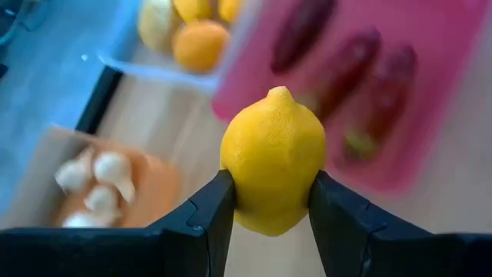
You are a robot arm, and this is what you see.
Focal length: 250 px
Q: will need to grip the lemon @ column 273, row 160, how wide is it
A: It measures about 1.5 inches.
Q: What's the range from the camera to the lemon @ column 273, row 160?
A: Depth: 3.6 inches.
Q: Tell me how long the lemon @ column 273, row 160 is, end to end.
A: Roughly 2.2 inches.
